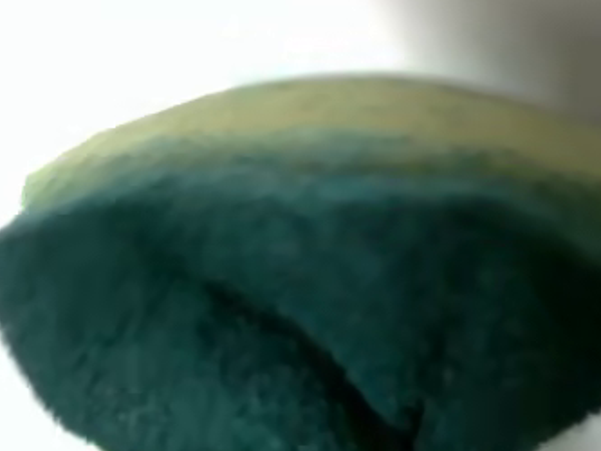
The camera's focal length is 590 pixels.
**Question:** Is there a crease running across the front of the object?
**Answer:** Yes, a crease runs across the front of it.

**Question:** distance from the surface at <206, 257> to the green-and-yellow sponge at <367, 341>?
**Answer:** 2.6 cm

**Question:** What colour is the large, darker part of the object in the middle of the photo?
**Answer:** It is dark green, leaning towards teal.

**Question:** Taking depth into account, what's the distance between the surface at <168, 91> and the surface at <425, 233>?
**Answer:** 3.9 cm

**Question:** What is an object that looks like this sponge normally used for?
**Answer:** It is normally used for washing and scrubbing things like dishes.

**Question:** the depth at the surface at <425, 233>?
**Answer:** 8.3 cm

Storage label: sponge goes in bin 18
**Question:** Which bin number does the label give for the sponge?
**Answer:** Bin 18

